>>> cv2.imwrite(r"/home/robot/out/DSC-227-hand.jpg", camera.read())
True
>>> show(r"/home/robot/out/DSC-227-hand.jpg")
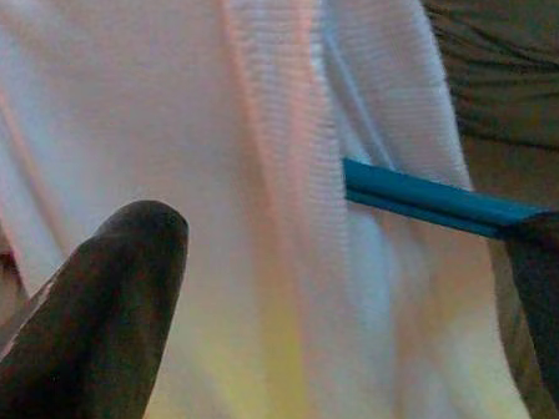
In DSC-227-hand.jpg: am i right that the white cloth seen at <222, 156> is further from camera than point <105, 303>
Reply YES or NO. YES
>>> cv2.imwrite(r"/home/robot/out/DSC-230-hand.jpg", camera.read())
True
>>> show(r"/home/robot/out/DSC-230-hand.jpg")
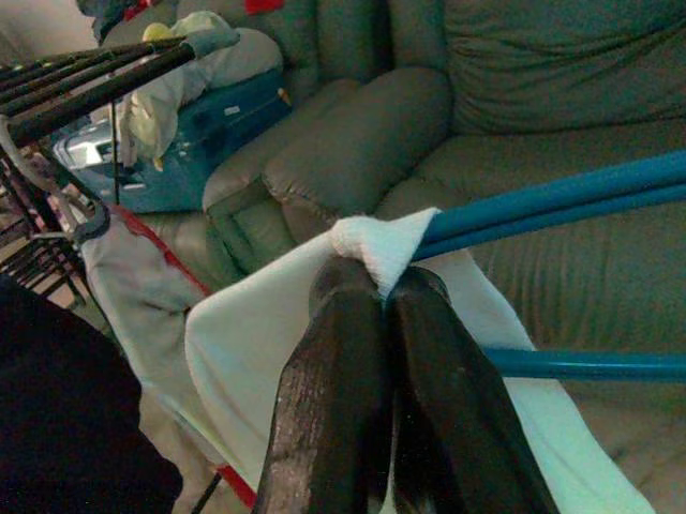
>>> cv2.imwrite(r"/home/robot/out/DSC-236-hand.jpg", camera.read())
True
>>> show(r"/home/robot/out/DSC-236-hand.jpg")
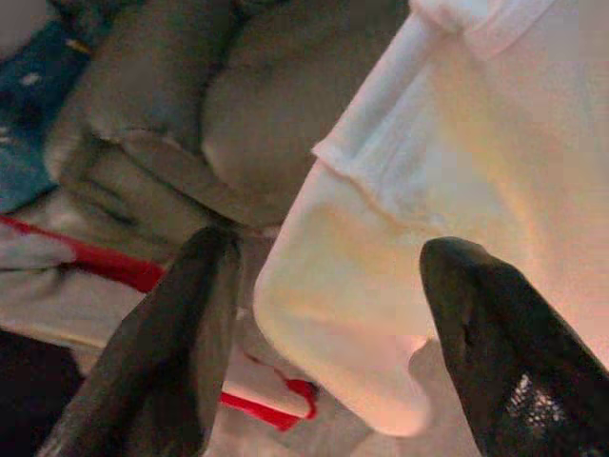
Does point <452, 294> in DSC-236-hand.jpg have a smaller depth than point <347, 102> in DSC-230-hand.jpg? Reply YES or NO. YES
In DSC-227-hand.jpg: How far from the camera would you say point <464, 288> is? 123 mm
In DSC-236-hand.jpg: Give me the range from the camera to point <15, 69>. 881 mm
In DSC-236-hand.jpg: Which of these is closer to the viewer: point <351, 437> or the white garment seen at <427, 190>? The white garment seen at <427, 190>
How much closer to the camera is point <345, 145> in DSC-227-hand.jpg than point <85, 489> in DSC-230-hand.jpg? 255 mm
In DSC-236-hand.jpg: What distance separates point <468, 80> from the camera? 106 mm
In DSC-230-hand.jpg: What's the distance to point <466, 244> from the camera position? 84 mm
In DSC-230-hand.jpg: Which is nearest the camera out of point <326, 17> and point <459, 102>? Point <459, 102>
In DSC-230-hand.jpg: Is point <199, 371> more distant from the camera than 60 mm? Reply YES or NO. YES
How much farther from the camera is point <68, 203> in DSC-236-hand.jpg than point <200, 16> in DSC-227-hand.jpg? 830 mm
